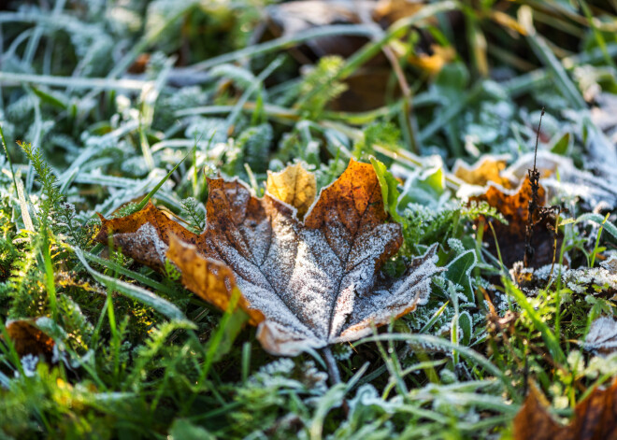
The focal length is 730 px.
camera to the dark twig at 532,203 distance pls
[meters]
Looks like 0.282 m.
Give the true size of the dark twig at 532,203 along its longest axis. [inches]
Maybe 2.4 in.
